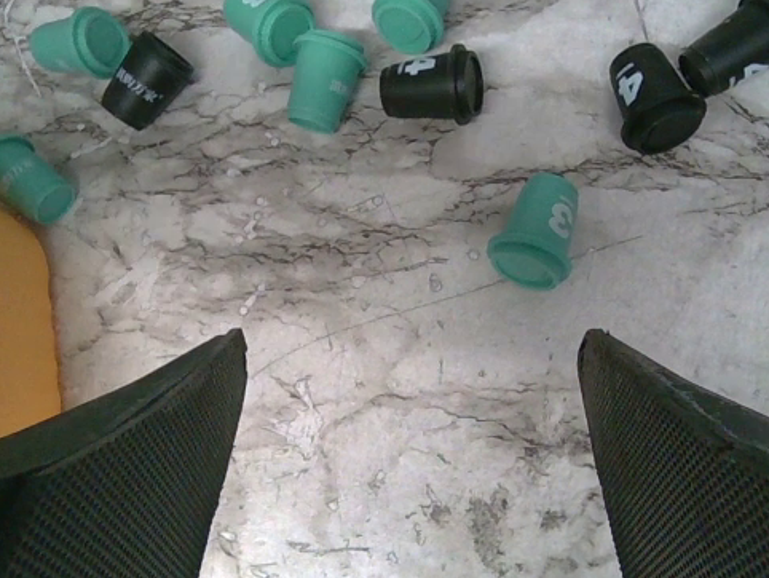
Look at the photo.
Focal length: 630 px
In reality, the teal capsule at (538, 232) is 3 cm wide.
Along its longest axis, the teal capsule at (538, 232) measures 5 cm.
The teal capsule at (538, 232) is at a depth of 26 cm.
